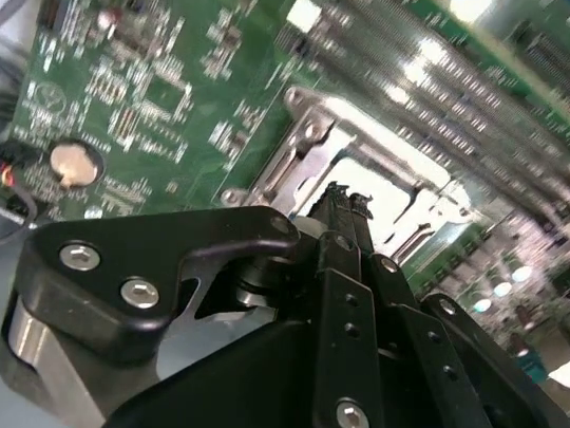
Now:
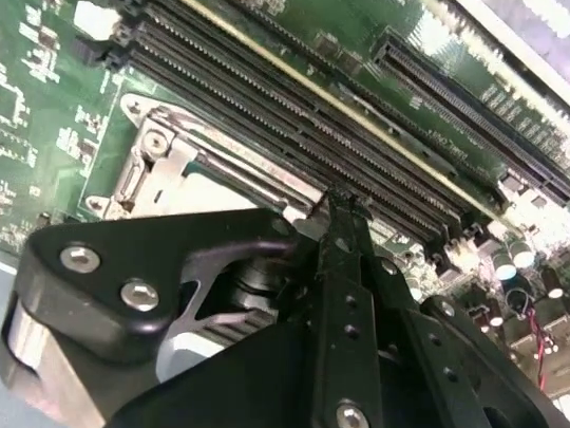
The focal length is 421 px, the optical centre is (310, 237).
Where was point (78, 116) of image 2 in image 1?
[238, 110]
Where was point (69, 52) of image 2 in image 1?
[247, 50]
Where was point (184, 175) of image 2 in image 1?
[333, 163]
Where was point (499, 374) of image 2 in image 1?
on the gripper
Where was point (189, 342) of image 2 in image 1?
hidden
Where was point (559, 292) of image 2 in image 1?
out of view
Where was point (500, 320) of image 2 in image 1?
out of view
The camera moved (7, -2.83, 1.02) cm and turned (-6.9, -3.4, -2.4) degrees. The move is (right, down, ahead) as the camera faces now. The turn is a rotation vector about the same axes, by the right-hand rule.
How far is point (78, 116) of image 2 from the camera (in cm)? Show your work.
Same point in image 1: (238, 110)
Lens distortion: small
Corrected for the turn = (238, 110) rotated by (6.9, 3.4, 2.4) degrees = (267, 51)
Parallax in x = 267 − 78 = 189 px
Pixels from centre = 267 − 310 = -43 px
Depth = (focal length × move right − pixels from centre × move ahead) ÷ parallax = (421 × 7 − (-43) × 1.02) ÷ 189 = (2947 − (-43.86)) ÷ 189 = 2990.86 ÷ 189 = 15.8 cm
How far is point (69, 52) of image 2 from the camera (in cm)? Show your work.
Same point in image 1: (247, 50)
Lens distortion: small
Corrected for the turn = (247, 50) rotated by (6.9, 3.4, 2.4) degrees = (279, -15)
Parallax in x = 279 − 69 = 210 px
Pixels from centre = 279 − 310 = -31 px
Depth = (focal length × move right − pixels from centre × move ahead) ÷ parallax = (421 × 7 − (-31) × 1.02) ÷ 210 = (2947 − (-31.62)) ÷ 210 = 2978.62 ÷ 210 = 14.2 cm
